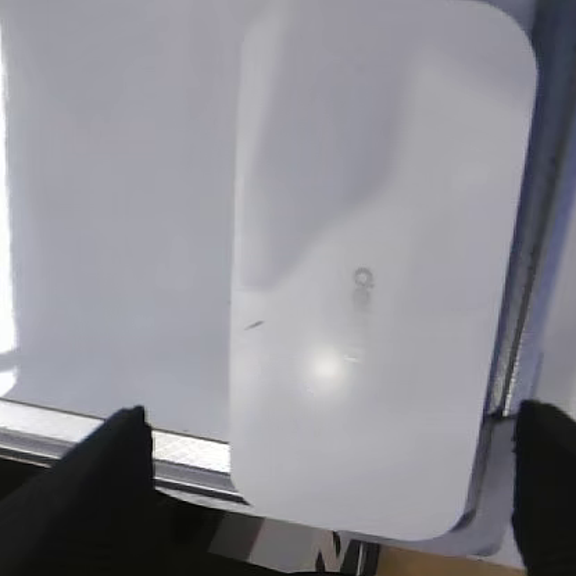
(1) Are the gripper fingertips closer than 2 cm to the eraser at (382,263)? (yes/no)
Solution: no
